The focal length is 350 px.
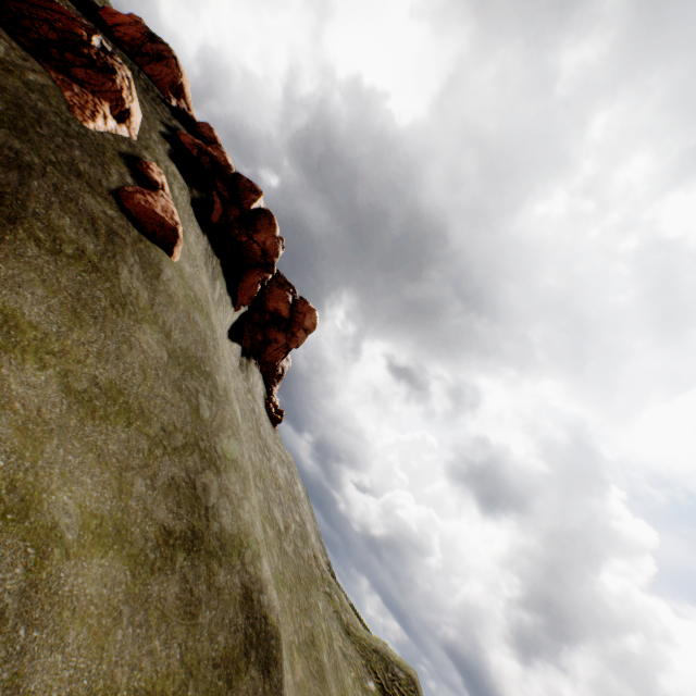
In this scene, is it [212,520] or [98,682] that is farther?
[212,520]

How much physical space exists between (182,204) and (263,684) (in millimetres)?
20545

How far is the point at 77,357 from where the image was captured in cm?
877

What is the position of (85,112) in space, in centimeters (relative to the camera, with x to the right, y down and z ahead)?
(-1002, -899, 1328)

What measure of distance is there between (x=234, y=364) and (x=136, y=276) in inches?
522

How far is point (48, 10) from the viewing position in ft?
44.7

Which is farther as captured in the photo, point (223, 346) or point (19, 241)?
point (223, 346)

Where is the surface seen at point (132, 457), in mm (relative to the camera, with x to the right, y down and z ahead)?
(-6135, 3106, 9891)

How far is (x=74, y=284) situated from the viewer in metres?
9.28

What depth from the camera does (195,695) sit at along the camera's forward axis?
9.01 meters

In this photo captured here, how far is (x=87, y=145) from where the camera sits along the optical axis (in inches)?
492

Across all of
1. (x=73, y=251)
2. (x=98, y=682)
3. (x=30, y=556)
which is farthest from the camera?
(x=73, y=251)

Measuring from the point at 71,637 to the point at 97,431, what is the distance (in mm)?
4264

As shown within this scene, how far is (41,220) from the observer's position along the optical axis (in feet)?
29.4

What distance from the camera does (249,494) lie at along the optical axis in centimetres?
1630

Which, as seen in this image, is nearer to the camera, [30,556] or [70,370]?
[30,556]

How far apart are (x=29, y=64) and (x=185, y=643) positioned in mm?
19091

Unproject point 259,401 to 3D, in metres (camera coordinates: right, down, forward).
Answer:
(-7.68, 4.66, 30.14)

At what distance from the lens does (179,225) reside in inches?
566

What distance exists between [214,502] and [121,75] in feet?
60.2

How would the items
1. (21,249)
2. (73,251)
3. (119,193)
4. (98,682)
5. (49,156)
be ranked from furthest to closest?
(119,193) > (49,156) > (73,251) > (21,249) > (98,682)

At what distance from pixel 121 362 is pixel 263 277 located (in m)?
16.9

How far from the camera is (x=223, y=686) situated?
10.0 m
